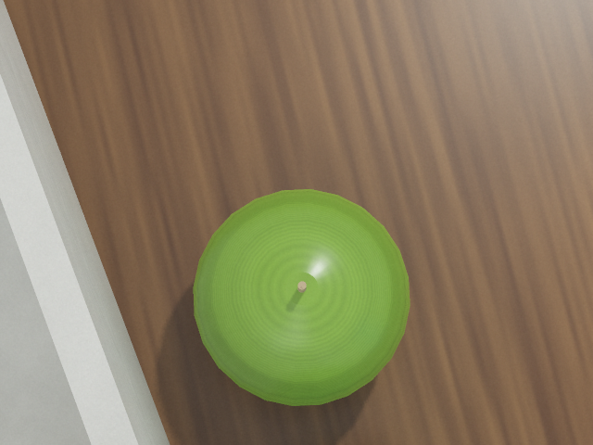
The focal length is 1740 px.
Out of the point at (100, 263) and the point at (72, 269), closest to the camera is the point at (72, 269).
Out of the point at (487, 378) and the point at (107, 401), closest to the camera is the point at (107, 401).
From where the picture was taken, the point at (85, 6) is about 24 inches away.
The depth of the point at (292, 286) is 21 inches.
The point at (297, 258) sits 21 inches from the camera.
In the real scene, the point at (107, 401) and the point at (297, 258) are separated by 3 inches, point to point.
